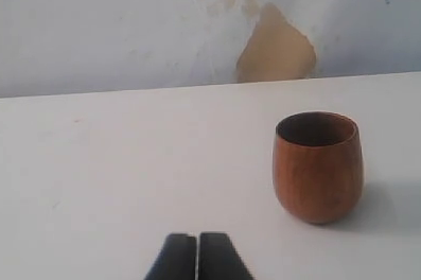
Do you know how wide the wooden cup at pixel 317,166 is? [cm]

I'd say 7.0 centimetres.

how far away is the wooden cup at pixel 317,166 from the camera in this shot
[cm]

The wooden cup at pixel 317,166 sits about 40.0 centimetres away.

